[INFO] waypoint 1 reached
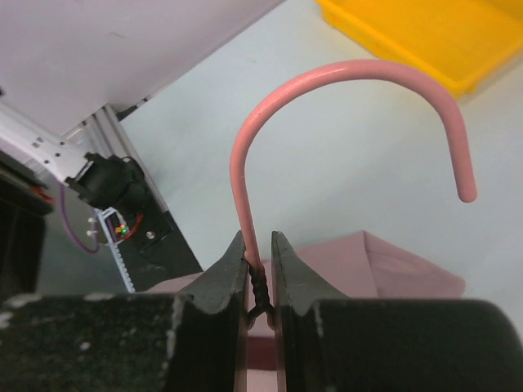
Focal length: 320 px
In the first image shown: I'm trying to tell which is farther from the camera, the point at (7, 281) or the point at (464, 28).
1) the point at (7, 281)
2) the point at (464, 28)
2) the point at (464, 28)
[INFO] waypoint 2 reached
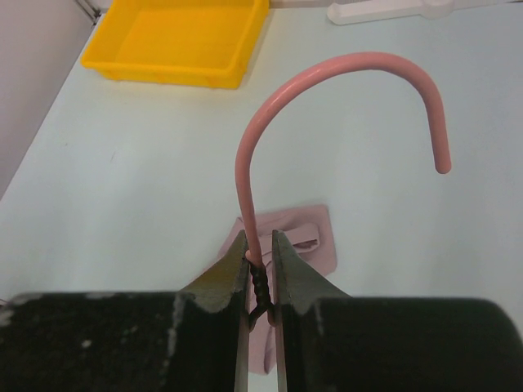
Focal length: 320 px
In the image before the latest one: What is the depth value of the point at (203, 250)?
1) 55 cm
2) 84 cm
1) 55 cm
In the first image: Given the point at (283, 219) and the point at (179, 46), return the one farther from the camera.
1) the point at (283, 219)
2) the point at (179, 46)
2) the point at (179, 46)
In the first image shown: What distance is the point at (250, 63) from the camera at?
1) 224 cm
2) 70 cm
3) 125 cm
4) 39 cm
2) 70 cm
